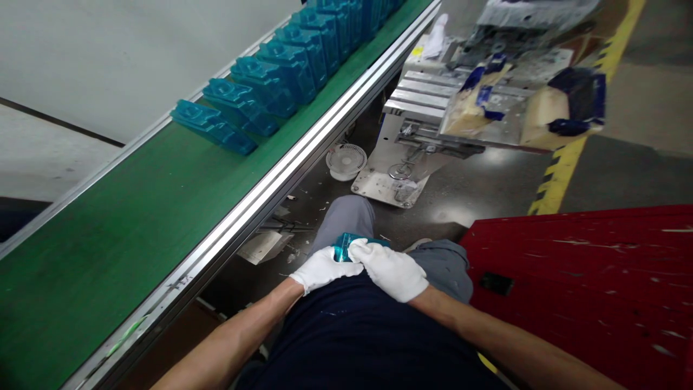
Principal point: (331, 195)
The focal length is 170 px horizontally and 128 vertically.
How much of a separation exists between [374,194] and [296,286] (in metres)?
0.845

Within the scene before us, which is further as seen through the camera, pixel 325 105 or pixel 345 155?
pixel 345 155

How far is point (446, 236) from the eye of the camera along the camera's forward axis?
1091mm

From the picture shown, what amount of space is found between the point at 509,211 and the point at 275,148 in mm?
1520

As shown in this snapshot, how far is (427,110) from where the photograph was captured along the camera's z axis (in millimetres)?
292

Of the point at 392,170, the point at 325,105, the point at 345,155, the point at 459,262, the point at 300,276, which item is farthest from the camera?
the point at 345,155

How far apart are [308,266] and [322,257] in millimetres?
36

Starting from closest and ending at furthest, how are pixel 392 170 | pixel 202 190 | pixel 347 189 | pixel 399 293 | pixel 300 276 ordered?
pixel 399 293, pixel 300 276, pixel 202 190, pixel 392 170, pixel 347 189

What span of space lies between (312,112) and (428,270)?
59.8cm

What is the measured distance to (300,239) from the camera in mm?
1168

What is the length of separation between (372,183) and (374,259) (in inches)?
31.84

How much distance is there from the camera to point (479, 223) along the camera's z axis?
0.951m

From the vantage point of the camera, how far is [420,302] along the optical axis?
0.859 feet

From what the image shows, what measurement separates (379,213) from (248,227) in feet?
2.959

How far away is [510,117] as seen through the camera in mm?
256

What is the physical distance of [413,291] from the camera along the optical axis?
269 mm

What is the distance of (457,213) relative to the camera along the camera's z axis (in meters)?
1.108

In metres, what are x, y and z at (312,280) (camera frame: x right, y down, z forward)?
(-0.034, 0.197, 0.295)

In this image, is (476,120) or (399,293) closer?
(476,120)

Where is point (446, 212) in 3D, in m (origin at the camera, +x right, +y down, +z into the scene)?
(0.756, 0.140, 1.110)

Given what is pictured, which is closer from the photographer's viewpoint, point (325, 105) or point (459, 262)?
point (325, 105)

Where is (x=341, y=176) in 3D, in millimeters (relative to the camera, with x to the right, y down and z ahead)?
(69, -183, 1171)

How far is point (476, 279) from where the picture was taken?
64.2 cm
